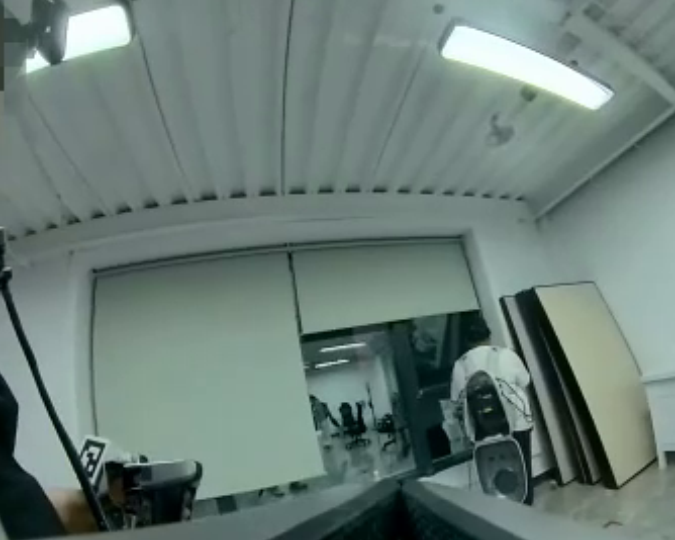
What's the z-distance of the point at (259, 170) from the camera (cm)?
Somewhere near 245.6cm.
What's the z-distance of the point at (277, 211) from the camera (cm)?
Somewhere near 272.0cm.
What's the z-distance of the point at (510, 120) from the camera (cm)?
Somewhere near 213.9cm.
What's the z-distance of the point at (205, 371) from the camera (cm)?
Somewhere near 237.8cm.
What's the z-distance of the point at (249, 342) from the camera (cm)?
Somewhere near 250.8cm.
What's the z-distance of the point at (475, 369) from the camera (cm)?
Somewhere near 187.7cm.
